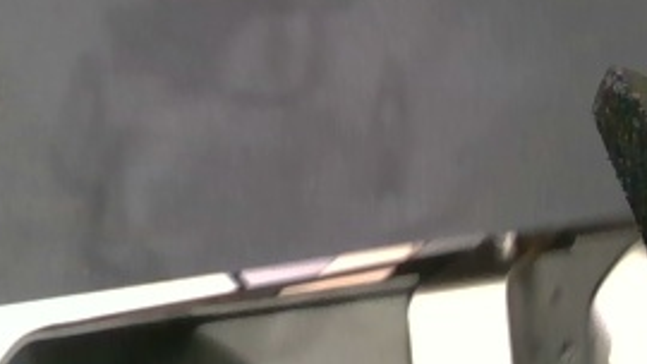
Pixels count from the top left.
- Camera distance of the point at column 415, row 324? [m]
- 0.425m
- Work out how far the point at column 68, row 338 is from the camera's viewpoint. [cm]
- 39.4cm
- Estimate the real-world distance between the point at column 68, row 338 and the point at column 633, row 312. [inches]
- 12.0in
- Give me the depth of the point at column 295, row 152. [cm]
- 29.9cm
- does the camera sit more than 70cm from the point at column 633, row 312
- nope
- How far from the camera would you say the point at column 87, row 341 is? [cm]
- 39.5cm
